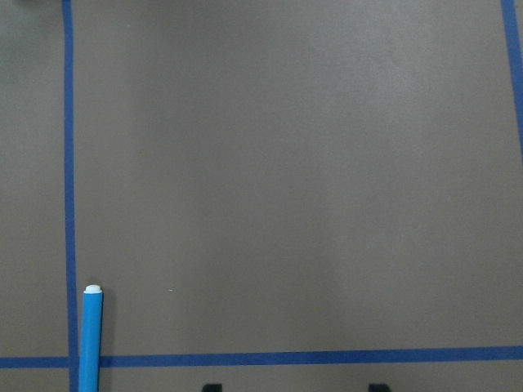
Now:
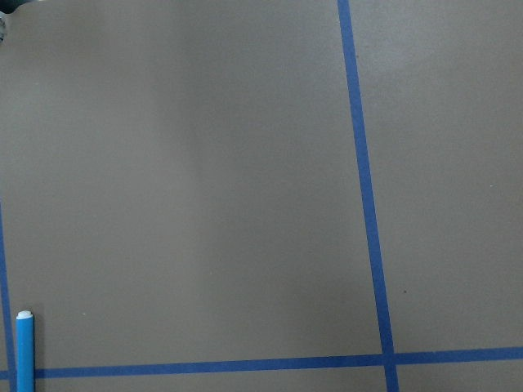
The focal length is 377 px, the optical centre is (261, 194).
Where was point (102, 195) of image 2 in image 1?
[200, 153]
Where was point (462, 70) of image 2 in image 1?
out of view
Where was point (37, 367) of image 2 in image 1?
[104, 353]
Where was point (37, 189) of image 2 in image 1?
[119, 143]
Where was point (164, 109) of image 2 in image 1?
[282, 58]
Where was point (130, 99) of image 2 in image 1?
[240, 46]
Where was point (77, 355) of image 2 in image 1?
[155, 340]
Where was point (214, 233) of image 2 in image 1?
[337, 200]
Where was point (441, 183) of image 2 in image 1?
out of view
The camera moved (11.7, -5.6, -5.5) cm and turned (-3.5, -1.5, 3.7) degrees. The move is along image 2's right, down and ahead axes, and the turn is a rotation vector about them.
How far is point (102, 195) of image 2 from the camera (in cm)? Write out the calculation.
In image 1: (200, 153)
Lens distortion: small
With the camera's turn undone = (200, 153) rotated by (3.5, 1.5, -3.7) degrees = (206, 133)
Parallax in x = 206 - 102 = 104 px
Pixels from centre = 206 - 261 = -55 px
Depth = (focal length × move right - pixels from centre × move ahead) / parallax = (377 × 11.7 - (-55) × (-5.5)) / 104 = (4410.9 - 302.5) / 104 = 4108.4 / 104 = 39.5 cm
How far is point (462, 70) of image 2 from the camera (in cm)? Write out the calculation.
In image 1: out of view, so can't triangulate
Depth by eye ≈ 32.4 cm
